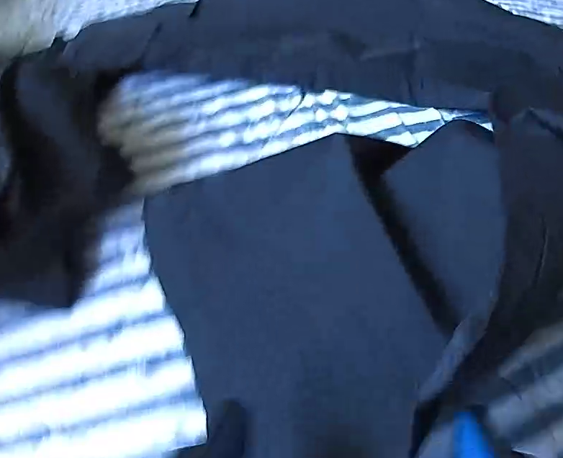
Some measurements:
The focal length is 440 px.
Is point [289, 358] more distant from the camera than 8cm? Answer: Yes
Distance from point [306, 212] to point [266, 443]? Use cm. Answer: 10cm
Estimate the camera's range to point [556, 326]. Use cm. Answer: 17cm
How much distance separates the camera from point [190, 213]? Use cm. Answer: 22cm
